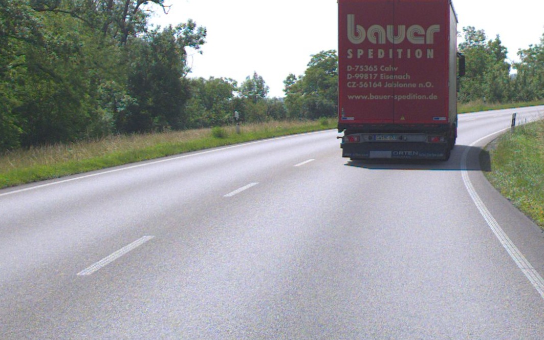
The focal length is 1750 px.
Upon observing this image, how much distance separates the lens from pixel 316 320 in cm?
1200

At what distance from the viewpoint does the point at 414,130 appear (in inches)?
1669

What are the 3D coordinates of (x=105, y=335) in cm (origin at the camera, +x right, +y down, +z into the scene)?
(-107, 105, 1141)

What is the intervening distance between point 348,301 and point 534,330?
6.55ft

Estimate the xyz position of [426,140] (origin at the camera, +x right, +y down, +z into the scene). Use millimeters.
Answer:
(3449, -660, 39092)

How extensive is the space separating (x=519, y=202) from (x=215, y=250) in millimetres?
9136

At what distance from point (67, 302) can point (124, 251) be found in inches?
166

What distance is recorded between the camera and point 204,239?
1889 cm

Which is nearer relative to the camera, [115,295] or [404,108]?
[115,295]

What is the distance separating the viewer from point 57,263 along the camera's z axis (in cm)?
1647

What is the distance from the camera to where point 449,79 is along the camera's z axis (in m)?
38.8

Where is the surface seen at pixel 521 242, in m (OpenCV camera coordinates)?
(2.64, 0.77, 18.52)

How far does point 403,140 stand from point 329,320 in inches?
1073

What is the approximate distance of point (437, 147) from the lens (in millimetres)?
38986

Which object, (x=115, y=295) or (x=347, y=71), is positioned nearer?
(x=115, y=295)

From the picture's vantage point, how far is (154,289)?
14.1 metres

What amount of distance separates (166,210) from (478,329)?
12.4 m

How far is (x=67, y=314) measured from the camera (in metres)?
12.5

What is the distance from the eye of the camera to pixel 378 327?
1181 cm

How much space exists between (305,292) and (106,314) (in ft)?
6.41
